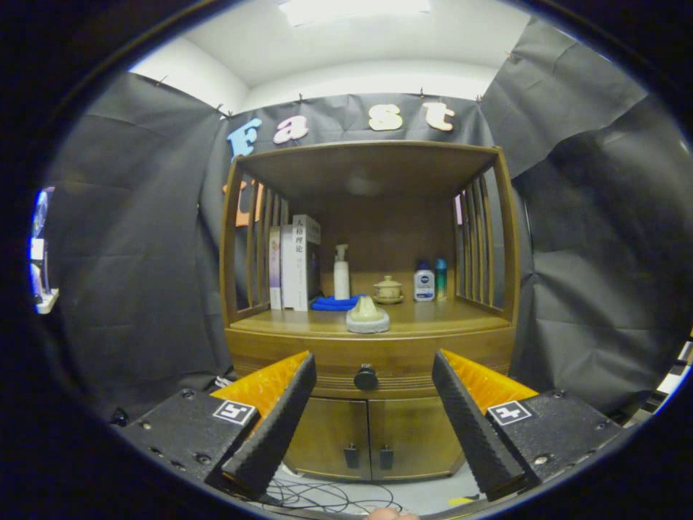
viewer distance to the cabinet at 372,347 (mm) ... 347
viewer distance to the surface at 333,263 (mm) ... 719
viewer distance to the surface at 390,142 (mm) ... 388
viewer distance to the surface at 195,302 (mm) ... 1037
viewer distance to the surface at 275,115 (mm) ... 1194
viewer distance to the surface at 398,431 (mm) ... 335
